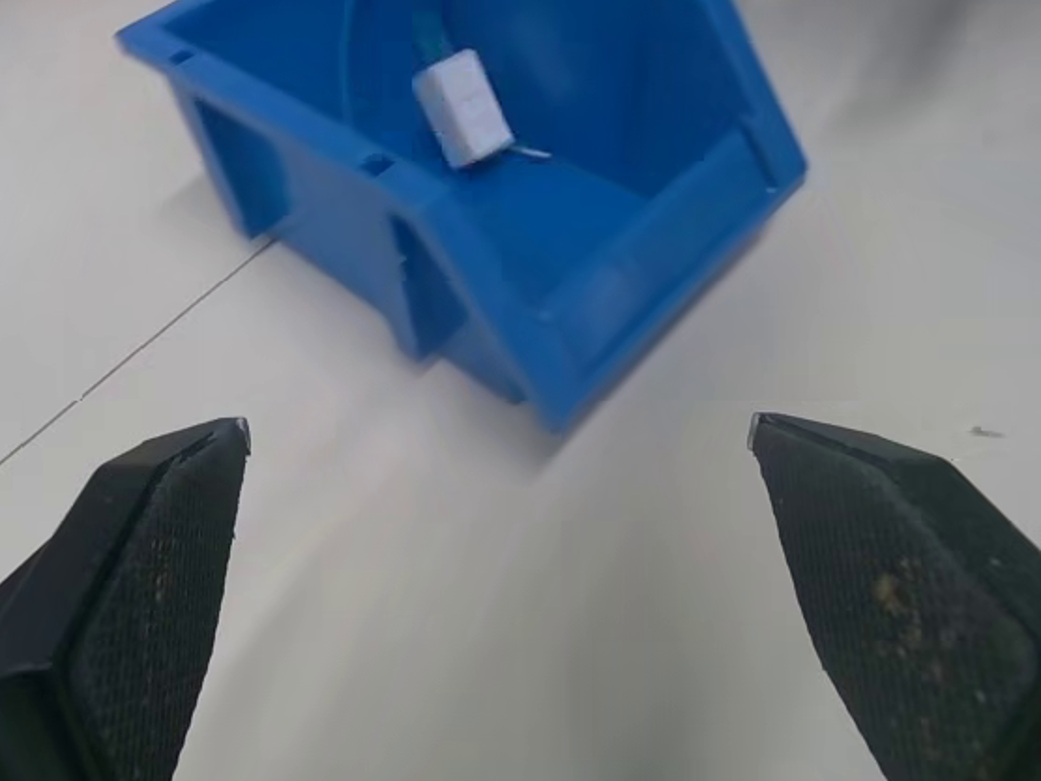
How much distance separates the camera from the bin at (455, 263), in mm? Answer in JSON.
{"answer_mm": 171}

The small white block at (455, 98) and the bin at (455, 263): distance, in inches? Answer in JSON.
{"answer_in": 5.0}

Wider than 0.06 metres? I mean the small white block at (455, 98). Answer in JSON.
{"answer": false}

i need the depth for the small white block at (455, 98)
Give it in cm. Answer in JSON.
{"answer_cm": 27.2}

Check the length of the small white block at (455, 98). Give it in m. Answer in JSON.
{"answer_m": 0.037}

